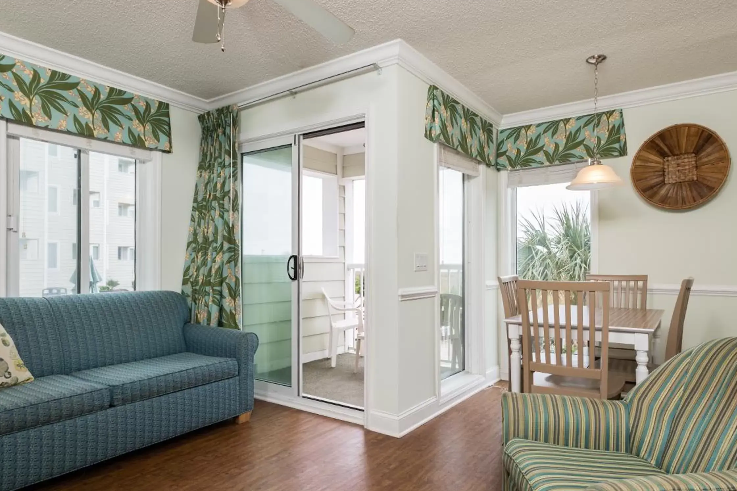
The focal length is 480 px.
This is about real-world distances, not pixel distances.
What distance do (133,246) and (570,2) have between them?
3.39 meters

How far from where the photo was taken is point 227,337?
334 centimetres

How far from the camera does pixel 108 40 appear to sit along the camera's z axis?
298 centimetres

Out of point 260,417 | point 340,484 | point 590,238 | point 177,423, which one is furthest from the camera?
point 590,238

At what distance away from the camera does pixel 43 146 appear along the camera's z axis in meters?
3.27

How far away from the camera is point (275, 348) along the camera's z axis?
153 inches

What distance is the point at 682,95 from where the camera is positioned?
12.2 ft

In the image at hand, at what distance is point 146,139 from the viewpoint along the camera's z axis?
12.1ft

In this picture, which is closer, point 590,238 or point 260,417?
point 260,417

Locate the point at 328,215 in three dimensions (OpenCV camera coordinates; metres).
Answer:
(-0.45, -0.34, 5.49)

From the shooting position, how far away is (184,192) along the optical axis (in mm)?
4038

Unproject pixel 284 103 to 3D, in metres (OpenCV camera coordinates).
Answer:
(-0.64, -1.08, 3.73)

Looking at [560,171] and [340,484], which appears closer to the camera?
[340,484]

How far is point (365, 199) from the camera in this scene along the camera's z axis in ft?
10.6

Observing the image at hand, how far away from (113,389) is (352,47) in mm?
2462

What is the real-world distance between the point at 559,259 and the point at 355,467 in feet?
9.14

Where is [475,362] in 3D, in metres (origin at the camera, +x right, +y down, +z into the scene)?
(0.97, 1.07, 4.34)

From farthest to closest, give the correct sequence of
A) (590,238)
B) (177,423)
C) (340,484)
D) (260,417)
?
(590,238) > (260,417) > (177,423) > (340,484)

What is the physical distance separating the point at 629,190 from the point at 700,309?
1068 mm

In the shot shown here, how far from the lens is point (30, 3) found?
8.38 ft

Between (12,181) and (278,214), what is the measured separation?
1.73 m

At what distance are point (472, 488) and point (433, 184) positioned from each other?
2.01 meters

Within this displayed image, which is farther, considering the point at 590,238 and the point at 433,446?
the point at 590,238
